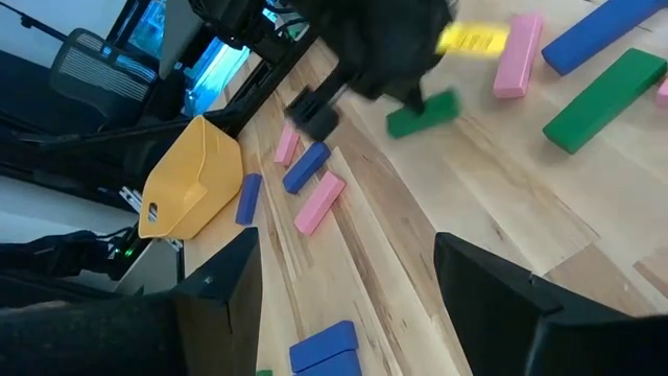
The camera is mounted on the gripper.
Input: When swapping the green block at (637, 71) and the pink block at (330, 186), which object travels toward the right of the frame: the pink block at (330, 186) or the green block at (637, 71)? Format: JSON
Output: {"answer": "the pink block"}
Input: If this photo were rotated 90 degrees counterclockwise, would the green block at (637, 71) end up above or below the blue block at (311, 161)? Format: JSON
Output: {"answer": "above"}
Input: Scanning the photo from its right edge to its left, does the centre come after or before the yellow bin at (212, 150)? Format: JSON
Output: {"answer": "before"}
